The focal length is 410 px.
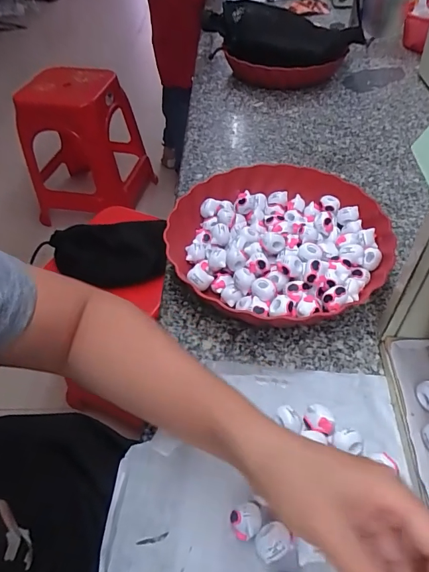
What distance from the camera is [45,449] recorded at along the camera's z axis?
0.417 meters

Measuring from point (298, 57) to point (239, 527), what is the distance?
0.797 meters

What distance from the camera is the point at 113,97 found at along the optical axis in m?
1.618

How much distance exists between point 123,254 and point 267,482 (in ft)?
2.248

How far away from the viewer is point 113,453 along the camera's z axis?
1.469 ft

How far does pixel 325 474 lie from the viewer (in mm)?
216

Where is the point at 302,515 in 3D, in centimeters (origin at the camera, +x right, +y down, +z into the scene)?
(4.6, 11.9, 21.3)

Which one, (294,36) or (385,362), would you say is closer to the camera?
(385,362)

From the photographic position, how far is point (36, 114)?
4.933 feet

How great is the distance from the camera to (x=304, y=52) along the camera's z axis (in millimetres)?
775

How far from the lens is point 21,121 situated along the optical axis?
1.547 meters

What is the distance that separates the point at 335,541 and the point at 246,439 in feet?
0.216

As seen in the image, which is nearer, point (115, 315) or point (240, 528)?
point (240, 528)

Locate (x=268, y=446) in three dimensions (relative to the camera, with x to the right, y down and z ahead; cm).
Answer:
(3.0, 9.1, 23.2)

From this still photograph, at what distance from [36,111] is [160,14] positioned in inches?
21.85

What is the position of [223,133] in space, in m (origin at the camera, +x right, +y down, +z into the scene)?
(0.016, -0.263, 0.703)

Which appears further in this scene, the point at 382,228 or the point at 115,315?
the point at 382,228

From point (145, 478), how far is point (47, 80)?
5.610ft

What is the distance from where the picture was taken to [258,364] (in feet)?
1.305

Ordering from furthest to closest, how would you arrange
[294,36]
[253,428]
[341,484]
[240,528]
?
1. [294,36]
2. [240,528]
3. [253,428]
4. [341,484]

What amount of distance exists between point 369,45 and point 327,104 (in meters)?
0.311

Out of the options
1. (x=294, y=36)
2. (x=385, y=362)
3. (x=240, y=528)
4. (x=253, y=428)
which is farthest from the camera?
(x=294, y=36)

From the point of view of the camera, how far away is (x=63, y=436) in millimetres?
456
